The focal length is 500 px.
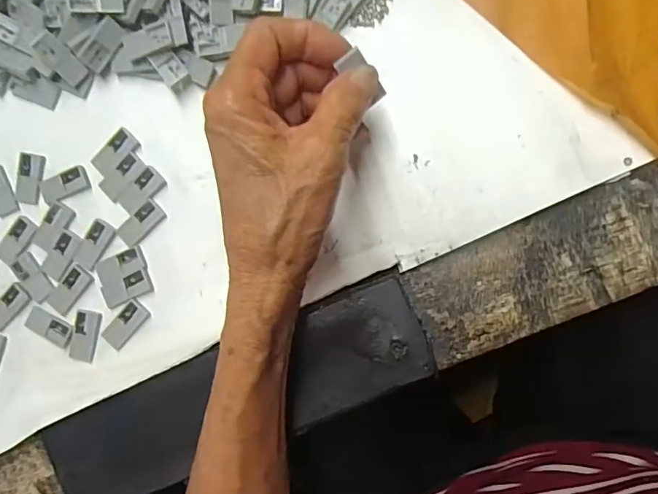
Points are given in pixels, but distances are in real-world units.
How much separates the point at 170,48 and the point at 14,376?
20.5 centimetres

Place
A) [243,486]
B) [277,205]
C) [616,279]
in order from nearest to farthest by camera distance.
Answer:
1. [277,205]
2. [243,486]
3. [616,279]

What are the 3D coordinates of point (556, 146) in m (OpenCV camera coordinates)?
(0.116, -0.051, 0.263)

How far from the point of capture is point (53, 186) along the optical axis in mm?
284

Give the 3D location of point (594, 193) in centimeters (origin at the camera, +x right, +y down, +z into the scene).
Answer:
(13.9, -2.7, 26.8)

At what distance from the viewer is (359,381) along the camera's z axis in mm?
257

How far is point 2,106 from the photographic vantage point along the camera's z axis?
291 millimetres

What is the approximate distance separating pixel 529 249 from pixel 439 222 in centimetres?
5.0

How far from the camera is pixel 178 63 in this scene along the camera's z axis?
0.27 meters

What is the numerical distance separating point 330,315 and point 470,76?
14.5 cm

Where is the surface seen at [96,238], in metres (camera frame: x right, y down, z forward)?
(-0.132, -0.004, 0.279)

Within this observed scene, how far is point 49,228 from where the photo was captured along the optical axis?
0.28 metres

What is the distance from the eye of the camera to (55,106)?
11.33 inches

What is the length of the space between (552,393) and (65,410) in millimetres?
318

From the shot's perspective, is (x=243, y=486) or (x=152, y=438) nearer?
(x=243, y=486)

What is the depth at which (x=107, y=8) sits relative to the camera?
0.886 ft

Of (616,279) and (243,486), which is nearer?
(243,486)

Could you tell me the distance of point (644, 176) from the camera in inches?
10.46

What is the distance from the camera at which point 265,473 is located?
0.22m

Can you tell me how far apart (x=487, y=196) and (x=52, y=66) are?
24.7 centimetres

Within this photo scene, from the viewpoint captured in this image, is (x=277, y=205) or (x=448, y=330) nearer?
(x=277, y=205)

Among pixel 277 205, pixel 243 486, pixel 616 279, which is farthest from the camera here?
pixel 616 279

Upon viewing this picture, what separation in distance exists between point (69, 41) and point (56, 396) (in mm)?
196
